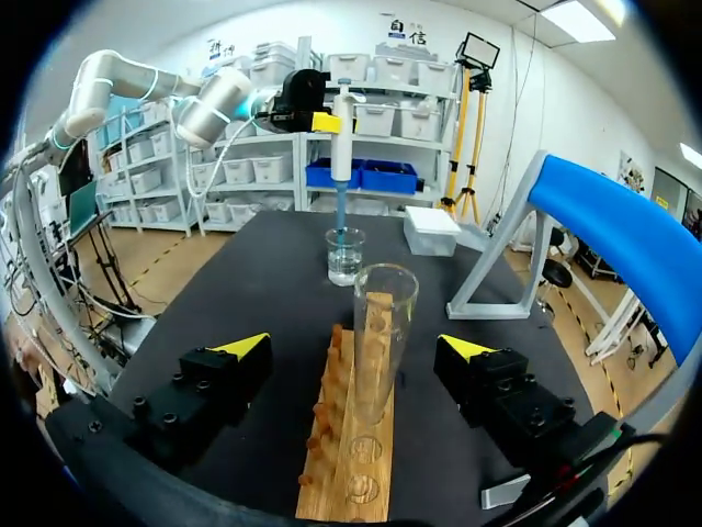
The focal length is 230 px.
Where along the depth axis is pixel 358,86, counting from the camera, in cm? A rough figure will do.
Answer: 131 centimetres
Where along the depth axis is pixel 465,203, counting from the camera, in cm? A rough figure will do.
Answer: 180 centimetres
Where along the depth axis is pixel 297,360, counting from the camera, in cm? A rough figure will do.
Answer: 26 centimetres
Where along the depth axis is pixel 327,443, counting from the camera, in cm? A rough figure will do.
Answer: 16 centimetres
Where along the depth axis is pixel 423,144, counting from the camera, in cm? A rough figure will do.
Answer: 149 centimetres
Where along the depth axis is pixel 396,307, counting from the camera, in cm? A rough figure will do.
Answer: 7 centimetres
